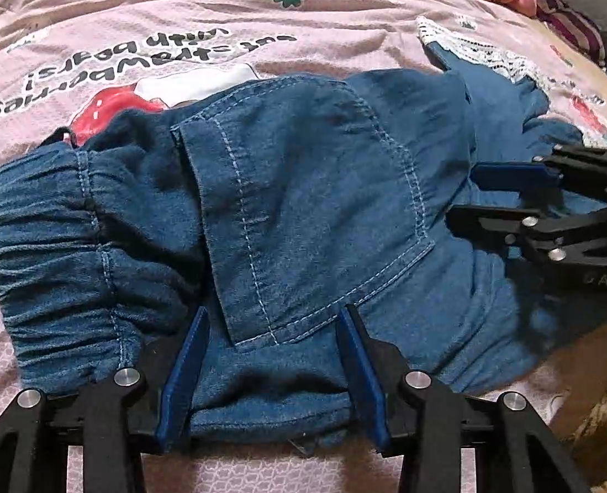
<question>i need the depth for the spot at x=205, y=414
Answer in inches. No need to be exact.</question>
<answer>4 in</answer>
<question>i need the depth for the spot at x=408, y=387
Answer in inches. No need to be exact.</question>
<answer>3 in</answer>
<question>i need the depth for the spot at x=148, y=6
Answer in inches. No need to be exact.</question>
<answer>10 in</answer>
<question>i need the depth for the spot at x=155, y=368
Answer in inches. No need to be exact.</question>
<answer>3 in</answer>
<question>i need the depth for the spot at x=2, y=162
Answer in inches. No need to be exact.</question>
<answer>5 in</answer>
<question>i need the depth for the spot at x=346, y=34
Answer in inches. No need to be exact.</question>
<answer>11 in</answer>
